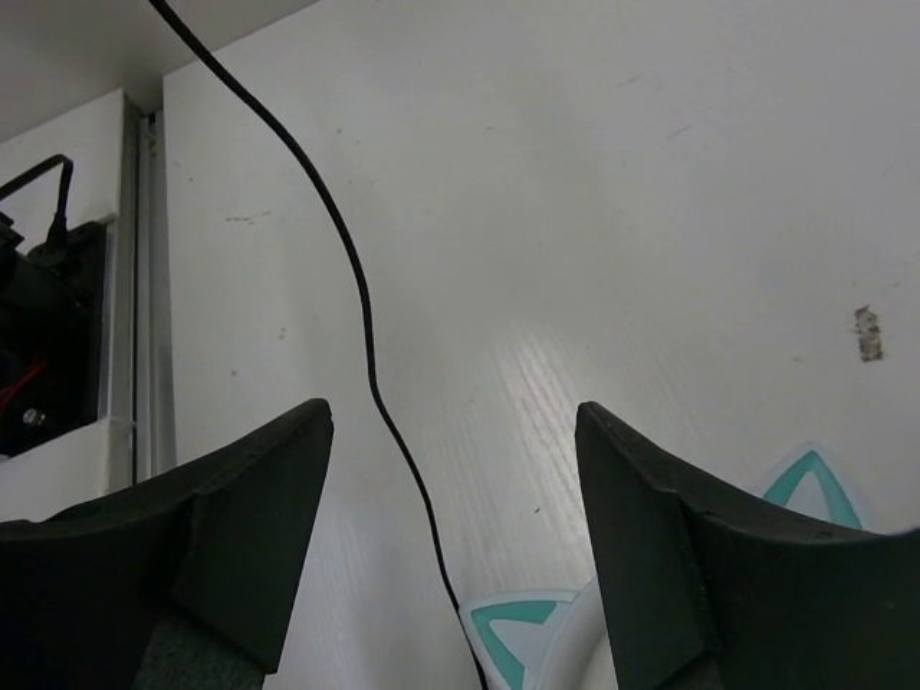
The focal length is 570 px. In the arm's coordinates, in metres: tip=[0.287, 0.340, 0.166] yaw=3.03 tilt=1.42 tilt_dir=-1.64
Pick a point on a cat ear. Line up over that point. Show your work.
Cat ear: pixel (512, 628)
Spot straight below the gripper: (535, 535)
Error right in the picture ≈ -0.007 m
Error up in the picture ≈ -0.042 m
Picture right, in the arm's axes = (cos(yaw), sin(yaw)) = (cos(3.03), sin(3.03)) = (-0.994, 0.111)
Picture up, in the arm's axes = (-sin(yaw), cos(yaw)) = (-0.111, -0.994)
Move = error right × picture right + error up × picture up = -0.007 × (-0.994, 0.111) + (-0.042) × (-0.111, -0.994) = (0.012, 0.041) m
Target = tip + move = (0.287, 0.340) + (0.012, 0.041) = (0.299, 0.381) m
Length of the move = √(0.012² + 0.041²) = 0.043 m
Lined up before the move (within 0.02 m)? 0.043 ≥ 0.02, so no
